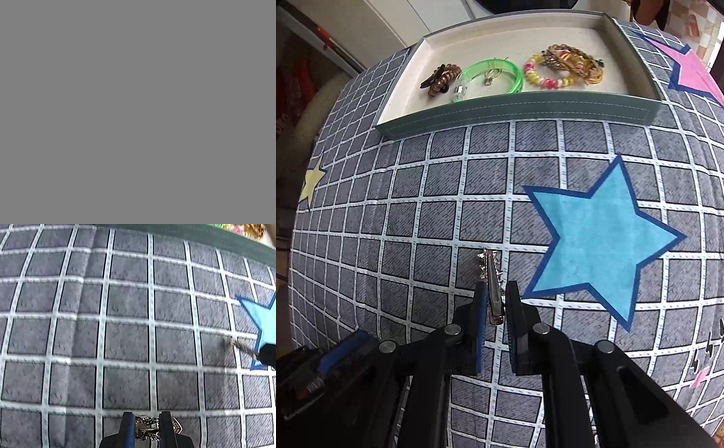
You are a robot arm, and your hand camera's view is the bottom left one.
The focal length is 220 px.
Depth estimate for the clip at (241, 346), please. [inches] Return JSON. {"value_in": 8.0}
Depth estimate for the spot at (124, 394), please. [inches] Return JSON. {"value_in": 6.6}
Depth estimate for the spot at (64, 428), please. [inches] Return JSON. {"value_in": 5.8}
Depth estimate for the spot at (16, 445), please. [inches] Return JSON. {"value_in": 5.3}
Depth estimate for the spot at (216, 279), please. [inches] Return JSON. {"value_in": 9.1}
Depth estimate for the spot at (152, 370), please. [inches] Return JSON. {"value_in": 7.0}
